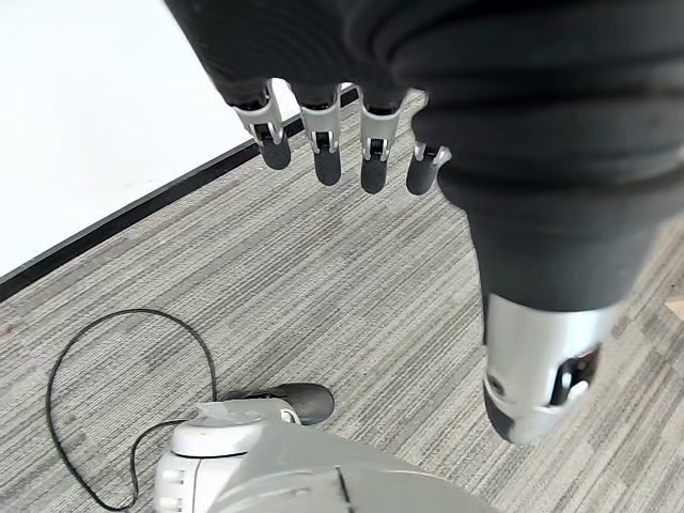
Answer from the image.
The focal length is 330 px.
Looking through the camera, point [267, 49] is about 7 cm away.
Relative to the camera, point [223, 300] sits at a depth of 60 cm.
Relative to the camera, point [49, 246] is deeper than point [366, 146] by 35 cm.
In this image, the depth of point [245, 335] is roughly 59 cm.
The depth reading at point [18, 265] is 51 cm.
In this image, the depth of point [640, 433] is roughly 70 cm.
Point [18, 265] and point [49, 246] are 5 cm apart.
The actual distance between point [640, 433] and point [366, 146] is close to 89 cm.
